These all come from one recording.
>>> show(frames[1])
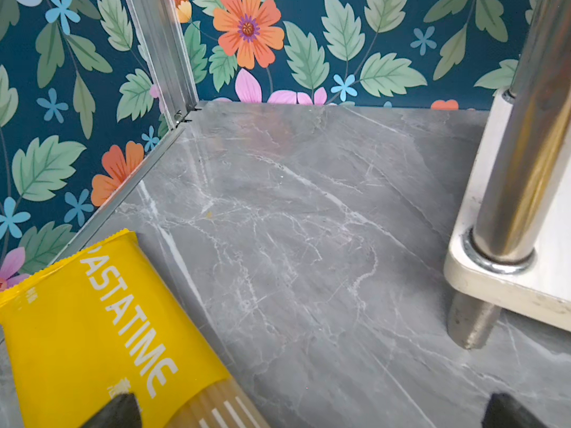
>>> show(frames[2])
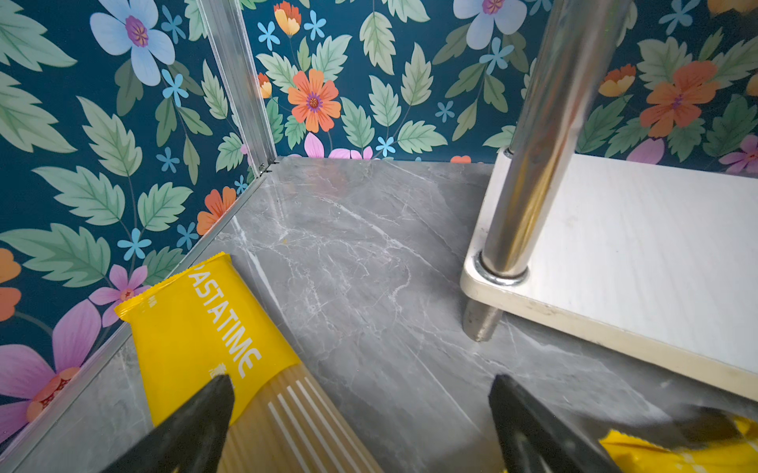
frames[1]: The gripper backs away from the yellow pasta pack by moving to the right.
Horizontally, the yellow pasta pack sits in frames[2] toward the left.
